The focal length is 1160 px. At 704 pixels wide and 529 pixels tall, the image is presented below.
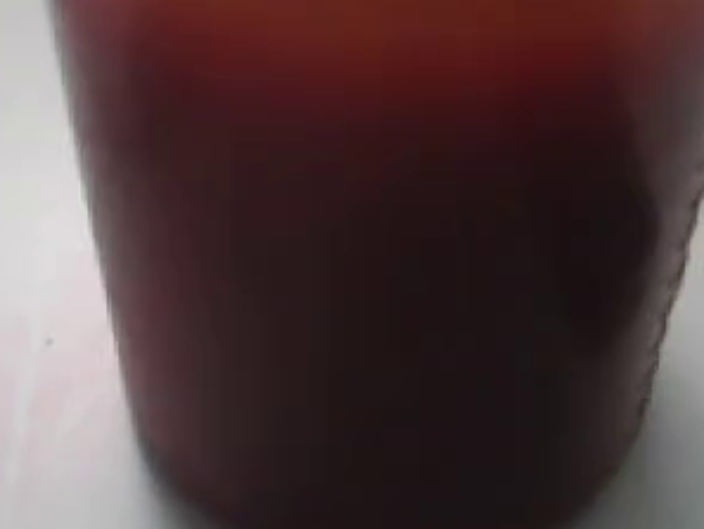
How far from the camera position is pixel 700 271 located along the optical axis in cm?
17.1

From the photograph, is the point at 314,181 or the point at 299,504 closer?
the point at 314,181

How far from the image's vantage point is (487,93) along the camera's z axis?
0.085 meters

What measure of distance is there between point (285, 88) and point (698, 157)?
0.046 metres

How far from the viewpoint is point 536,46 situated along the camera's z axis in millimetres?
83

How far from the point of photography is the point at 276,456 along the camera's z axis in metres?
0.125

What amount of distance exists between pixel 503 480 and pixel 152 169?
5.2 centimetres

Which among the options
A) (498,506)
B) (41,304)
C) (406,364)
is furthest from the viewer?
(41,304)

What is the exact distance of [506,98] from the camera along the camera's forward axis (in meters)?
0.086

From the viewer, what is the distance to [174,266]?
10.9 centimetres

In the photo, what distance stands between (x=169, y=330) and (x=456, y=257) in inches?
1.36

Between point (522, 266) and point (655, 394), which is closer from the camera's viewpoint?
point (522, 266)

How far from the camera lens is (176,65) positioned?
0.088 metres

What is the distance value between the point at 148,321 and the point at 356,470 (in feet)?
0.086

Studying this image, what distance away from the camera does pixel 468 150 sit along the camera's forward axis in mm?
89

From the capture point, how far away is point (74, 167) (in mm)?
185

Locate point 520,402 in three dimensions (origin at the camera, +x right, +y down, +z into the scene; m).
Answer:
(0.016, 0.013, 0.118)

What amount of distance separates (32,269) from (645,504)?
0.089 metres

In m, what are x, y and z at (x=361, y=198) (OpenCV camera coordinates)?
(0.001, -0.005, 0.093)

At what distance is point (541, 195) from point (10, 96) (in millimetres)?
127

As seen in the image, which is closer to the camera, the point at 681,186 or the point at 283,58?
the point at 283,58

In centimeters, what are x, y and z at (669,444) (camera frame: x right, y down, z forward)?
(3.9, 2.2, 15.2)

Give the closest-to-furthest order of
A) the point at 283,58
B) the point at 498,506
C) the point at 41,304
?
the point at 283,58 < the point at 498,506 < the point at 41,304
